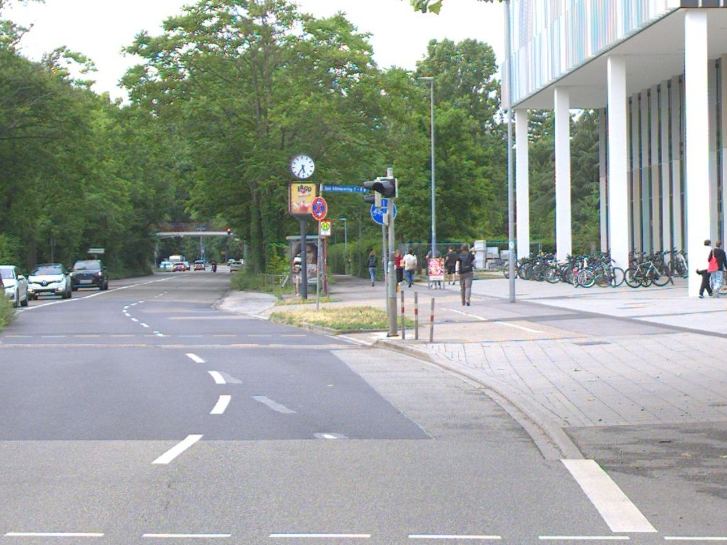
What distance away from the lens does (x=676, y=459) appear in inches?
661

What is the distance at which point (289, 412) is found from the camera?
22295mm

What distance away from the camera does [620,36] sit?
75.8 metres

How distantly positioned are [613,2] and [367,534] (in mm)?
66685

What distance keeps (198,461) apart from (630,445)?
3.57m

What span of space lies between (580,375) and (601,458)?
11.1 metres

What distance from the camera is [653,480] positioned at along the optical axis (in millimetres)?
15353

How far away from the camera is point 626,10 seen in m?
74.8

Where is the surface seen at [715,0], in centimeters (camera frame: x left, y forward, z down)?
(-989, 6302, -761)

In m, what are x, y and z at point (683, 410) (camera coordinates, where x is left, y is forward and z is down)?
(-3.03, 21.24, 1.30)

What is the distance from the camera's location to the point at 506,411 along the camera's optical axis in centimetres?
2251

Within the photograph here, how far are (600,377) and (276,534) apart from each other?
608 inches

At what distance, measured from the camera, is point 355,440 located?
18617 millimetres

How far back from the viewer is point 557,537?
1227cm

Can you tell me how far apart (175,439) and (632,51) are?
2379 inches

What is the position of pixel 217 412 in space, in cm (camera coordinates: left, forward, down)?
(144, 2228, 137)

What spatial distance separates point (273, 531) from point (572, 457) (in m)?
5.19

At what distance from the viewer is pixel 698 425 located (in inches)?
768
